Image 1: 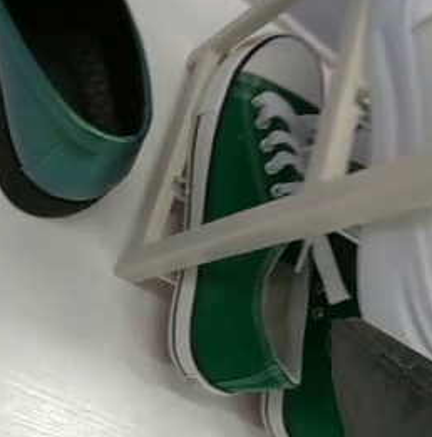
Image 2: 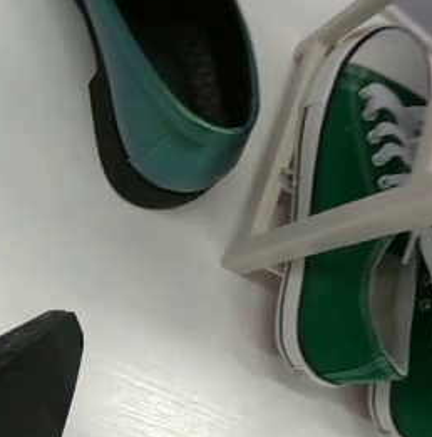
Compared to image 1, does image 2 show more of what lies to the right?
no

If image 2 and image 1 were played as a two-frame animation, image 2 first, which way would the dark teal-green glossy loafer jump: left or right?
left

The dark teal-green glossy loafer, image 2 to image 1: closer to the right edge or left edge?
left edge

